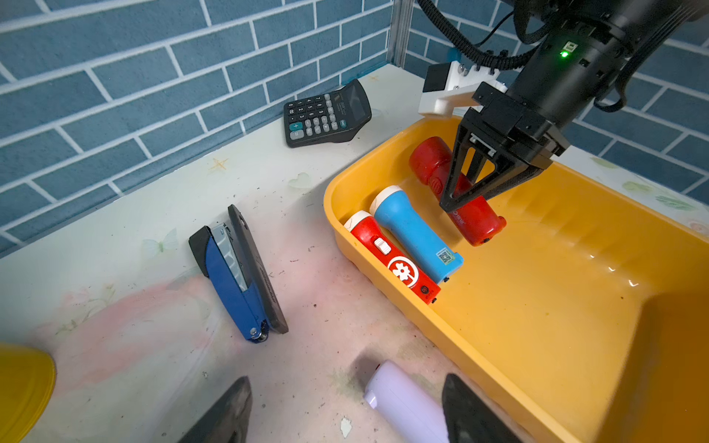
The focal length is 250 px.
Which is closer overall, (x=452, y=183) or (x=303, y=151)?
(x=452, y=183)

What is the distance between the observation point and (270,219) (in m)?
0.327

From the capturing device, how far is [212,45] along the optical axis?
1.118ft

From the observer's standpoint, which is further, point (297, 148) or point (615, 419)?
point (297, 148)

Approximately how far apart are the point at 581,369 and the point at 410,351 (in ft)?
0.529

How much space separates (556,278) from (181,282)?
423mm

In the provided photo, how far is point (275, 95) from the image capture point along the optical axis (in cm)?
44.3

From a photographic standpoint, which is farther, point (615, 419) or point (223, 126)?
point (223, 126)

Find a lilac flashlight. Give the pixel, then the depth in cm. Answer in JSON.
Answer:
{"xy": [403, 402], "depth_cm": 19.1}

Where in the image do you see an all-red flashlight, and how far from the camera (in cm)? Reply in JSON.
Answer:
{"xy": [475, 222], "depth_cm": 26.0}

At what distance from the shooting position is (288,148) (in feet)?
1.332

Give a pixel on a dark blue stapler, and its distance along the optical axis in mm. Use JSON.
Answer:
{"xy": [237, 276], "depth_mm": 253}

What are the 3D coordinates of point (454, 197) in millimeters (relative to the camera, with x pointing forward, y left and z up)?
(257, -112, 38)

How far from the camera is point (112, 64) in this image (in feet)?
0.948

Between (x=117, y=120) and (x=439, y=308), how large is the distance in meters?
0.451

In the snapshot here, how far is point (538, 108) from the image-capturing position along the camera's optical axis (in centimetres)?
19.0

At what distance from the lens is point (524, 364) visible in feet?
0.771

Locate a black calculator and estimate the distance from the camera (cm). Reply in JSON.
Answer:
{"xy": [326, 114], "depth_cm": 41.4}

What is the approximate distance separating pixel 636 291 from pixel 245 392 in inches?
15.77

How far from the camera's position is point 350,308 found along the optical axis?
0.264 meters

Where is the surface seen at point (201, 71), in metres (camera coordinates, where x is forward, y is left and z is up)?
(0.351, 0.204, 0.219)
